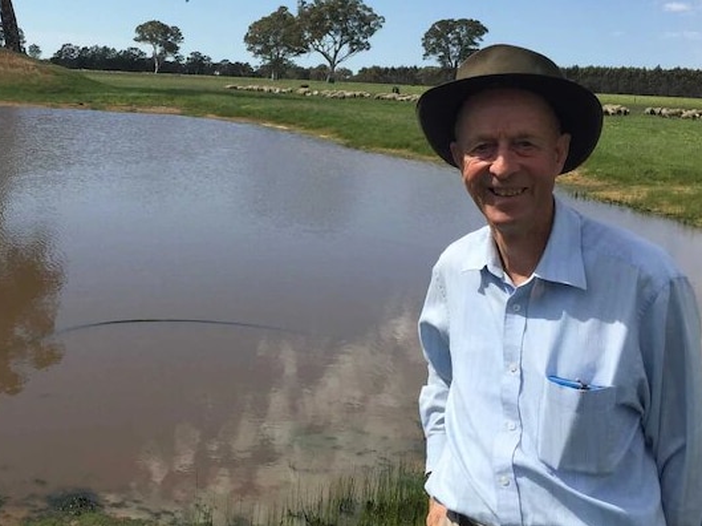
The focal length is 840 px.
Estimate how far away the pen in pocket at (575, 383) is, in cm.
176.7
